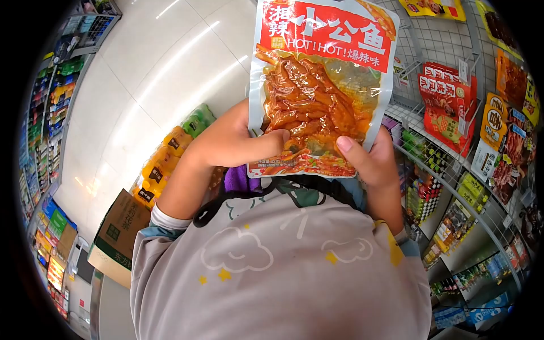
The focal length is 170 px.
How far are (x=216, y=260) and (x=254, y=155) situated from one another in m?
0.130

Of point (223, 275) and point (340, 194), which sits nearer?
point (223, 275)

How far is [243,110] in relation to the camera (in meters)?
0.168

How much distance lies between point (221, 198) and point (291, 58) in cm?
16.2

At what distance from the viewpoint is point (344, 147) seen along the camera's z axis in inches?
7.09

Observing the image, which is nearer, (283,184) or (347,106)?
(347,106)

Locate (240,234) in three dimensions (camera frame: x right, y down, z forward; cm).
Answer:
(-5.4, 7.7, 19.5)

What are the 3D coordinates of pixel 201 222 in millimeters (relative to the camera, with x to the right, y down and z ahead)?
(-83, 51, 153)

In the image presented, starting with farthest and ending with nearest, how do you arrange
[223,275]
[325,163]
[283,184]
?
1. [283,184]
2. [325,163]
3. [223,275]

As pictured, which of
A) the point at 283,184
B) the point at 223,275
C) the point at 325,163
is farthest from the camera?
the point at 283,184

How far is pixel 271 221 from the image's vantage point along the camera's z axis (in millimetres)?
222

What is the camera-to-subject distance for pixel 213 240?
18.4 centimetres

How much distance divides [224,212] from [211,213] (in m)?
0.094

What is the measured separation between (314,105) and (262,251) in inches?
6.95

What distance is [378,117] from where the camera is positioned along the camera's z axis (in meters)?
0.169

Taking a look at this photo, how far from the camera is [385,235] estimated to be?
240mm

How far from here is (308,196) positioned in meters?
0.255

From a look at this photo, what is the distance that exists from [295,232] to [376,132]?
0.540 feet

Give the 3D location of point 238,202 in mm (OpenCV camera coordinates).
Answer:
(-72, 51, 262)

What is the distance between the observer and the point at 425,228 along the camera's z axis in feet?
4.192

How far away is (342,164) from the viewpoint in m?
0.215

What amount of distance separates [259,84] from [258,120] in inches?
1.50
